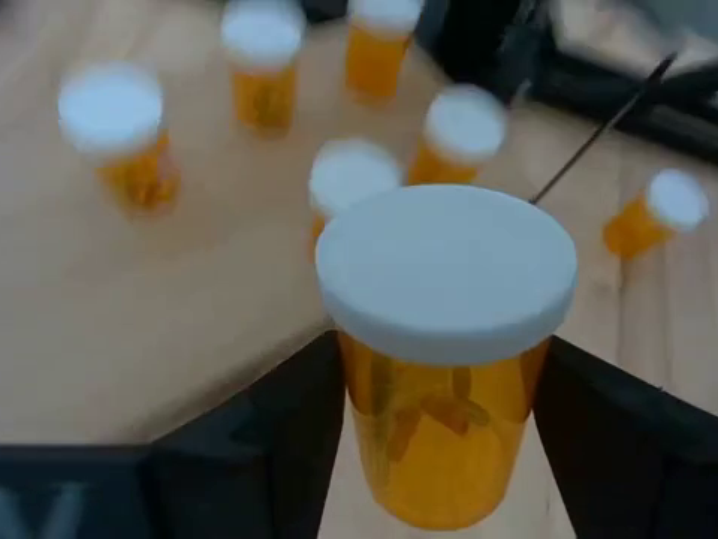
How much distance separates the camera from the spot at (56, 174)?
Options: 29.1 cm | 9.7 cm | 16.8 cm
29.1 cm

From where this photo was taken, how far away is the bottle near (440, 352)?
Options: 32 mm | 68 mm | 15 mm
68 mm

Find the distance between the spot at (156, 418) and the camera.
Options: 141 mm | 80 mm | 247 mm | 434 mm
247 mm

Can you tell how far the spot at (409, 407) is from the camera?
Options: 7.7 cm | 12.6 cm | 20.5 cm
7.7 cm

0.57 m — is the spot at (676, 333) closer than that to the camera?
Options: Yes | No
Yes

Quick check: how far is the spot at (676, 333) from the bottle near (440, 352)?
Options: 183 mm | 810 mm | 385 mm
385 mm

